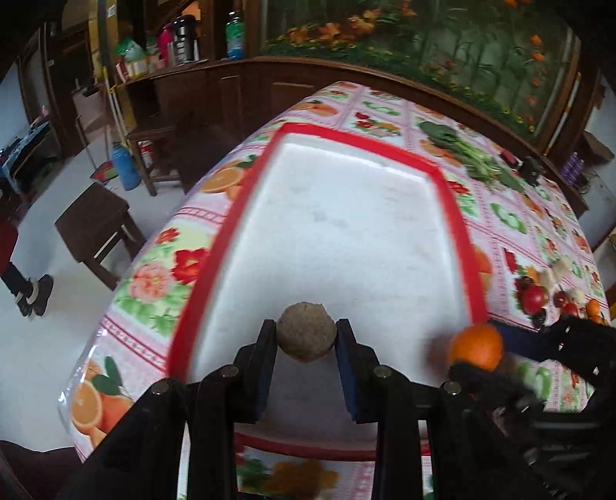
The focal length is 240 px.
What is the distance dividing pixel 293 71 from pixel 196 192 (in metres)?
1.183

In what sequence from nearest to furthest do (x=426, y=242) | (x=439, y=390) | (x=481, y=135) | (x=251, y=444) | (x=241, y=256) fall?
(x=439, y=390)
(x=251, y=444)
(x=241, y=256)
(x=426, y=242)
(x=481, y=135)

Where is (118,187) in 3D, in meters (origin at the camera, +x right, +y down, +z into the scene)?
(-1.398, -0.580, 1.298)

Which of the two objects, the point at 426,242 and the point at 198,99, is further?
the point at 198,99

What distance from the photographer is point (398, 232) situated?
8.11 inches

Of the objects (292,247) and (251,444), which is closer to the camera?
(251,444)

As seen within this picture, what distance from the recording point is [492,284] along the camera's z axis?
0.189 m

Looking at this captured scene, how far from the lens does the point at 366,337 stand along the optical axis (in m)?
0.150

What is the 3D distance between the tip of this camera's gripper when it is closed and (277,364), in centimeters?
3.1

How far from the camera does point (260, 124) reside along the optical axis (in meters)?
1.246

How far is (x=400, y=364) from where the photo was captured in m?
0.141

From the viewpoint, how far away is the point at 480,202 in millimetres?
265

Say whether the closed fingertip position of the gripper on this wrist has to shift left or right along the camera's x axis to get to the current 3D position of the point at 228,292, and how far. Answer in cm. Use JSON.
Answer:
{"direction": "left", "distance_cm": 5.3}

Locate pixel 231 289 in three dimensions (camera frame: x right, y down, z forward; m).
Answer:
(-0.051, 0.017, 0.159)

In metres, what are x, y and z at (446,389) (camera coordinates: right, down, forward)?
(0.049, 0.043, 0.063)

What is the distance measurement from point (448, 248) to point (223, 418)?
23.0 centimetres

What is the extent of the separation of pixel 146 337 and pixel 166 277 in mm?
48

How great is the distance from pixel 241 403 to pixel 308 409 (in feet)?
0.234

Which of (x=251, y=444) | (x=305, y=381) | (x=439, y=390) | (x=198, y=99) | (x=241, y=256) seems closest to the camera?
(x=439, y=390)

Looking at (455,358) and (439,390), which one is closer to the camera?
(439,390)

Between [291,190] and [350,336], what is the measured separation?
0.160m

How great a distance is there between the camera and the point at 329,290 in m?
0.166

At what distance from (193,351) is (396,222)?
203mm

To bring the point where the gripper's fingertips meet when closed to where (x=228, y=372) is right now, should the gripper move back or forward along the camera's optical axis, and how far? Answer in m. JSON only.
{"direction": "back", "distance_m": 0.053}

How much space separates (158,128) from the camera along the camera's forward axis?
892mm

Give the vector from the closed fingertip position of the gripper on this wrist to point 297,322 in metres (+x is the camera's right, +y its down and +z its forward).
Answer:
(-0.003, -0.008, -0.022)

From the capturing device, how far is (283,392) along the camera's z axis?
127mm
